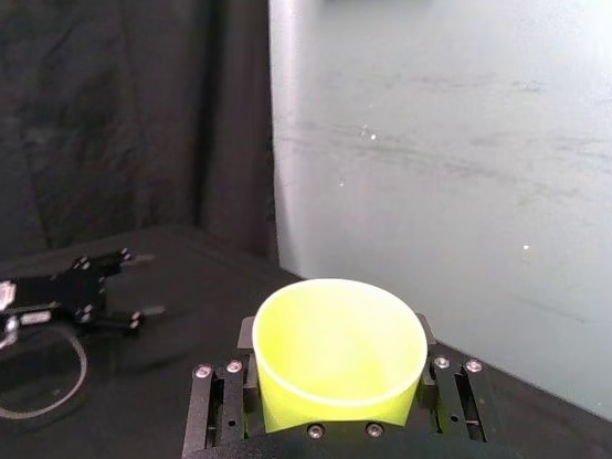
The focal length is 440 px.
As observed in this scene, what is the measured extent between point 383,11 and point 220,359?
643 millimetres

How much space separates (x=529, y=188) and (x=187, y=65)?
0.649 metres

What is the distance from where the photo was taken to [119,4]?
2.490ft

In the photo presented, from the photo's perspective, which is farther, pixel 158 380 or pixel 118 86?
pixel 118 86

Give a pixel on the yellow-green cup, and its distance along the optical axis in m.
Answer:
(336, 353), 0.187 m

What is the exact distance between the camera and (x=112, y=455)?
36.3 centimetres

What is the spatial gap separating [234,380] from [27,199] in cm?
75.5

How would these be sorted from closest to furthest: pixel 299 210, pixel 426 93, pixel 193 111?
1. pixel 426 93
2. pixel 193 111
3. pixel 299 210

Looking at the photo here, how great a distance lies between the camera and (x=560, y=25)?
0.572 m

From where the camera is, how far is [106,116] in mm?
793

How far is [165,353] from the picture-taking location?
1.634 ft

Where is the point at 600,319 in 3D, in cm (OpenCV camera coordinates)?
(42.1, 12.9, 61.4)

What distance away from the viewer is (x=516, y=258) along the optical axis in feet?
2.253

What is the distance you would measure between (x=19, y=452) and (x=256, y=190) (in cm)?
68.0

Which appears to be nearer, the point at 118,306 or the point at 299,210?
the point at 118,306

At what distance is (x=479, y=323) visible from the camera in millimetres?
764

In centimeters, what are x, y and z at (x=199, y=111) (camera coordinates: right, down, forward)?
(-21.6, -23.8, 88.5)

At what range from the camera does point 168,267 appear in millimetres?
720
